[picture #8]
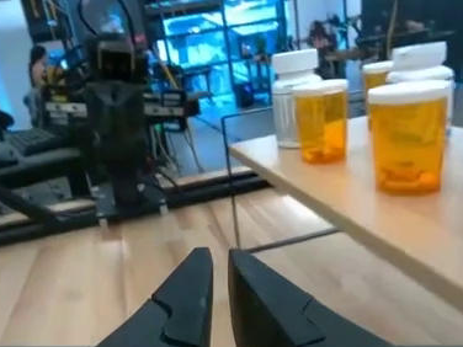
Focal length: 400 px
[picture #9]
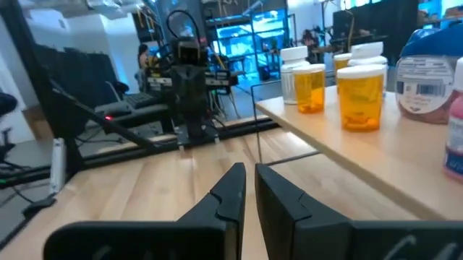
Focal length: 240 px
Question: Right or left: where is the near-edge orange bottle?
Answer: right

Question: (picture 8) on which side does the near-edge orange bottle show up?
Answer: right

